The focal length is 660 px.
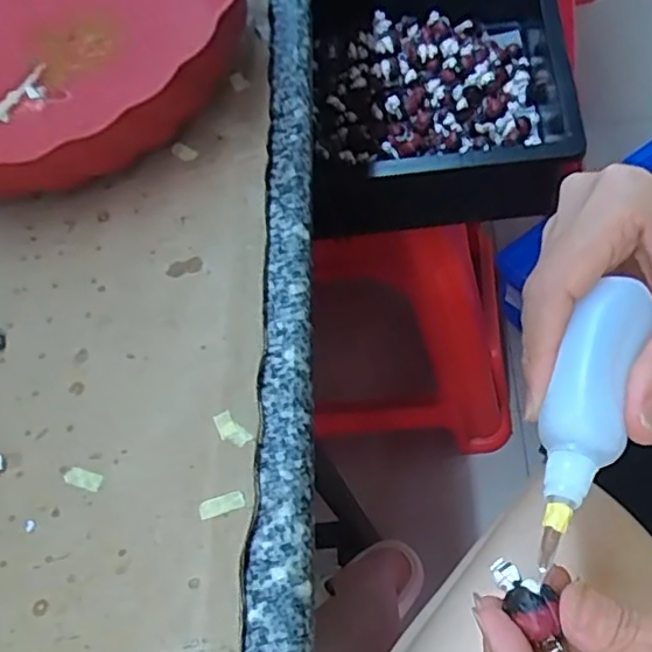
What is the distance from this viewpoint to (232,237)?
0.363m

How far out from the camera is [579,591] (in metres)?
0.184

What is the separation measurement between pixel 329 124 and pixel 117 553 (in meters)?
0.546

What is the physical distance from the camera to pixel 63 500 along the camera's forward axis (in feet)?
0.993

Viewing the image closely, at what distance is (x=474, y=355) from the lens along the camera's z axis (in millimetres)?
929

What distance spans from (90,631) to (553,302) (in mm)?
217

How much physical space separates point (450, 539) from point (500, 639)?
0.825 metres

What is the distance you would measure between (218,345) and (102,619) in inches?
5.07

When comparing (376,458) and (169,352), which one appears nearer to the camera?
(169,352)

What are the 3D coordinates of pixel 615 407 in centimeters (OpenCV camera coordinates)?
(9.6, 2.6, 20.3)

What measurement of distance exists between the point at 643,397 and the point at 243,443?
0.170 m

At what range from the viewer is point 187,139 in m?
0.404

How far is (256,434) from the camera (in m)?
0.297

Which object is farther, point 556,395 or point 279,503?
point 279,503

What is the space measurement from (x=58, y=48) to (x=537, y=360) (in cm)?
37.1

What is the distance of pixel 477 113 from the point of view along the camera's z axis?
0.697 m

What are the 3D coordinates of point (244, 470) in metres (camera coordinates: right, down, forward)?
(-0.032, 0.064, 0.288)

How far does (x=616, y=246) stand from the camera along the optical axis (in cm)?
21.5

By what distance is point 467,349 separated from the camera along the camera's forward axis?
913 mm

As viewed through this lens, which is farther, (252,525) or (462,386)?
(462,386)

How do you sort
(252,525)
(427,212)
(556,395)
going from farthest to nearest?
1. (427,212)
2. (252,525)
3. (556,395)

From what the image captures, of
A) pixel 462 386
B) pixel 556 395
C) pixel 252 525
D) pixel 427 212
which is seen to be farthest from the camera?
pixel 462 386

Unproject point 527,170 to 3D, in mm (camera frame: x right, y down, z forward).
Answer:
(180, -129, 587)
